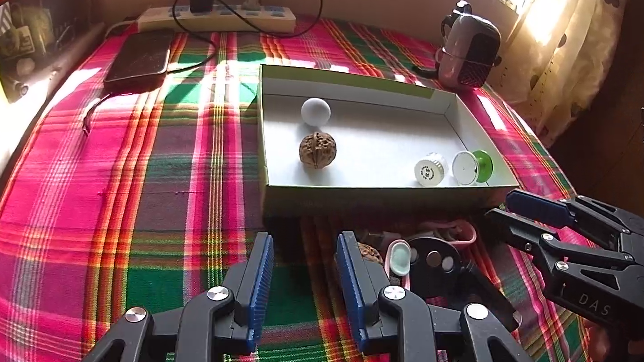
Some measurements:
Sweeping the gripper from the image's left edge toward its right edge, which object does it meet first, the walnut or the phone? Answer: the phone
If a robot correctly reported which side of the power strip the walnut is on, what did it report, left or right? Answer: right
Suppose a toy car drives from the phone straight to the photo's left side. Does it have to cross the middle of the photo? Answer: no
